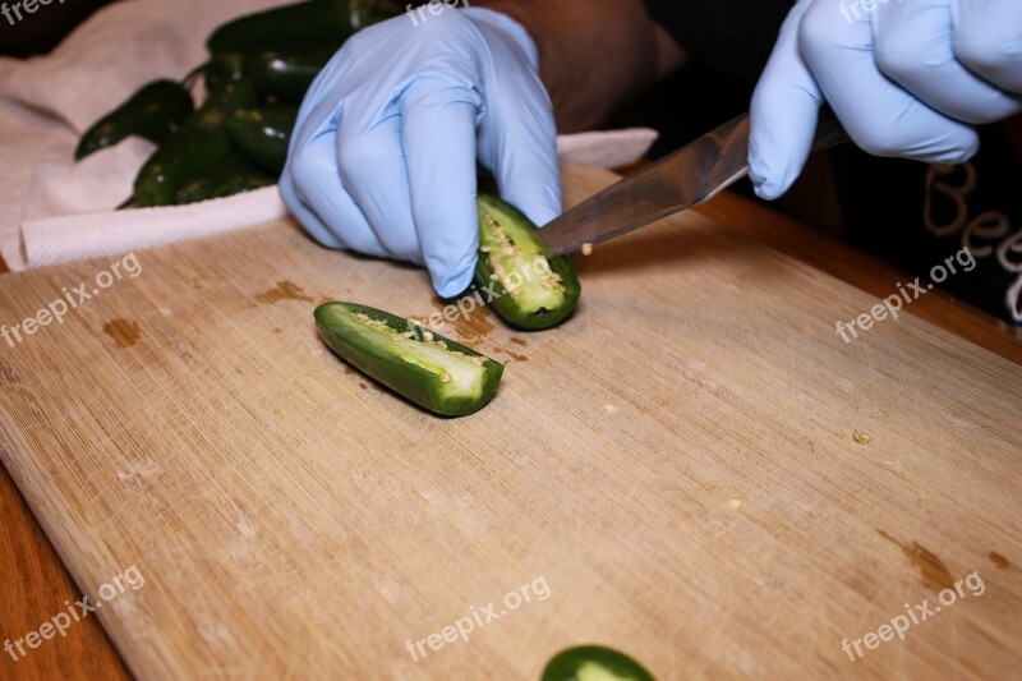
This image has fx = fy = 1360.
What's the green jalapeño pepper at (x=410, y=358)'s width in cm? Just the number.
2.5
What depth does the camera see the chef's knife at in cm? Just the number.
50.5
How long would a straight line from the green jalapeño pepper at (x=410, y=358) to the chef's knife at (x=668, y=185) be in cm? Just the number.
11.6
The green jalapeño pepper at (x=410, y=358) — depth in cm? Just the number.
48.1
